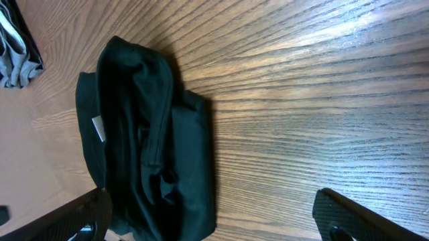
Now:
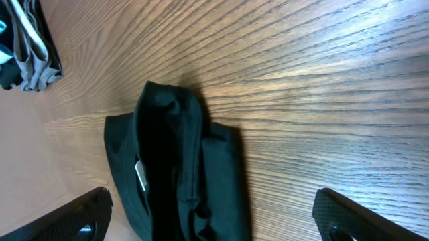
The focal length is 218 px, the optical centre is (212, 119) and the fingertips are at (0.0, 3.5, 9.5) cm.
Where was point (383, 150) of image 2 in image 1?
[369, 121]
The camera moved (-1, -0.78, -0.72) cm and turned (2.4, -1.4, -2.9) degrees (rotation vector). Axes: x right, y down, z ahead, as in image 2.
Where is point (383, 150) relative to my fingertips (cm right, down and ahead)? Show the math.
Match in image 1: (369, 121)
Lens distortion: small
Without the rotation = (369, 121) rotated by (-2.4, 1.4, 2.9) degrees = (377, 139)
Disparity in y = 139 - 150 = -11 px
Pixels from centre = 139 - 119 = 20 px
Depth = (focal length * move down - pixels from centre * move ahead) / disparity = (218 * (-0.78) - 20 * (-0.72)) / (-11) = (-170.04 - (-14.4)) / (-11) = -155.64 / (-11) = 14.1 cm
Right of the camera ≈ 11.2 cm
Down from the camera ≈ 2.0 cm
From the fingertips = (right, down, depth) - fingertips = (11.2, 2.0, 14.1) - (0.0, 3.5, 9.5) = (11.2, -1.5, 4.6) cm
Between the fingers? no
